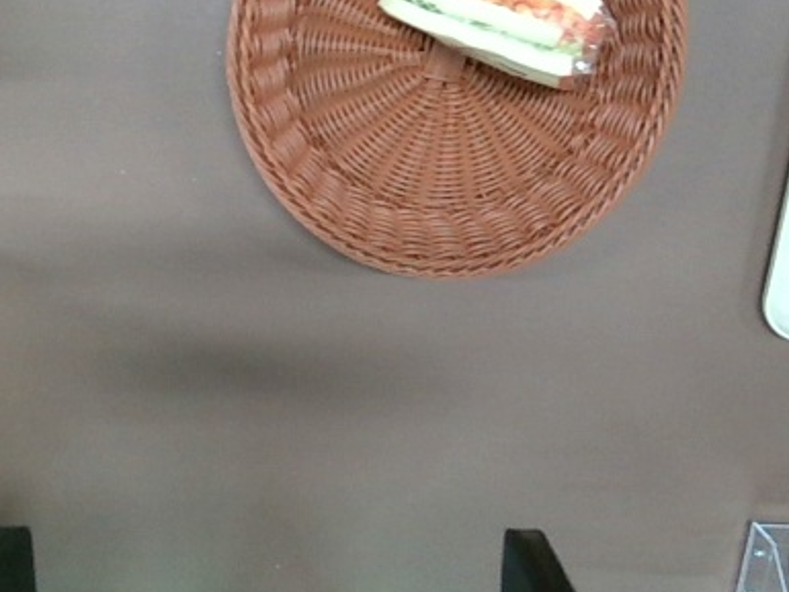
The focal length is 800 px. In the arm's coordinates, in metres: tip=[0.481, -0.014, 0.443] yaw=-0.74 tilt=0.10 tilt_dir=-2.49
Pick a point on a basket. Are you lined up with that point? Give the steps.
Basket: at (435, 164)
Going straight down, the gripper lands at: (322, 214)
Error right in the image: about 0.081 m
Error up in the image: about 0.030 m
Image right, in the arm's axes = (cos(yaw), sin(yaw)) = (cos(-0.74), sin(-0.74)) = (0.738, -0.674)
Image up, in the arm's axes = (-sin(yaw), cos(yaw)) = (0.674, 0.738)
Move = error right * image right + error up * image up = 0.081 * (0.738, -0.674) + 0.030 * (0.674, 0.738) = (0.080, -0.032) m
Target = tip + move = (0.481, -0.014) + (0.080, -0.032) = (0.561, -0.046) m
Length of the move = sqrt(0.080^2 + (-0.032)^2) = 0.086 m
Lined up (within 0.02 m)? 0.086 >= 0.02, so no
